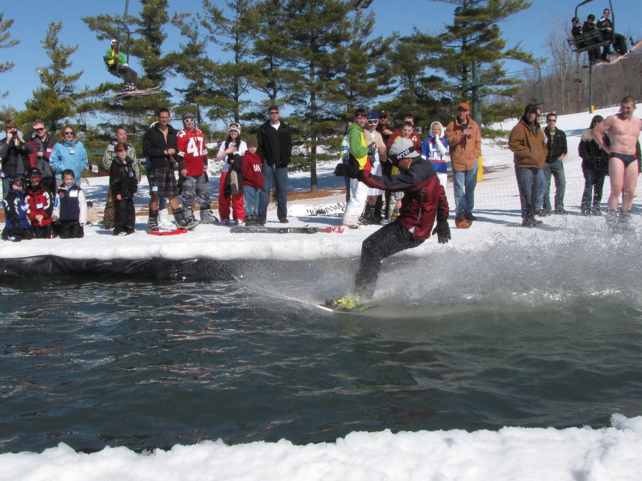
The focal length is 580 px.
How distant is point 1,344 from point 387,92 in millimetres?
23723

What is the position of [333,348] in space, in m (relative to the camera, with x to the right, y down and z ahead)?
(0.11, 0.93, 5.00)

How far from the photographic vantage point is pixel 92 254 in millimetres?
8286

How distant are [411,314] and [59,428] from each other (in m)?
3.48

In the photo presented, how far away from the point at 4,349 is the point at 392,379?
3.44 meters

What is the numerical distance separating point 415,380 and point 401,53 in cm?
2365

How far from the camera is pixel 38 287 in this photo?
7.68 metres

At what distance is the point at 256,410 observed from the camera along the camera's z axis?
3865 millimetres

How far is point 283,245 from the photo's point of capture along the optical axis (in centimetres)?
833

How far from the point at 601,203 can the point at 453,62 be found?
1516 cm

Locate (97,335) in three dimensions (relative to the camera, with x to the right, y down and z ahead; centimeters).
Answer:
(-212, 90, 548)

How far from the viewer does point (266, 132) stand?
33.7 feet

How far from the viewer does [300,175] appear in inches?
1378

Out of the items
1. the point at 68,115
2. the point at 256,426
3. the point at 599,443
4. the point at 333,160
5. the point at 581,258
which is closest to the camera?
the point at 599,443

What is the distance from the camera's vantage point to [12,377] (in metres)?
4.51

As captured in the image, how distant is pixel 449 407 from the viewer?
3.82m

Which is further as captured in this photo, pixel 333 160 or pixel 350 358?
pixel 333 160

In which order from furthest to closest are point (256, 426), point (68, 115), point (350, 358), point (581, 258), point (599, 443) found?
point (68, 115)
point (581, 258)
point (350, 358)
point (256, 426)
point (599, 443)

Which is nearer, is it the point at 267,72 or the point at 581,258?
the point at 581,258

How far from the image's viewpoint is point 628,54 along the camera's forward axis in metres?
13.7

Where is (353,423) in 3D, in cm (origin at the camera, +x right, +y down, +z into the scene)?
(20, 115, 366)

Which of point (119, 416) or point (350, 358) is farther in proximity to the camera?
point (350, 358)

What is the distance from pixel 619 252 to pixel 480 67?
843 inches
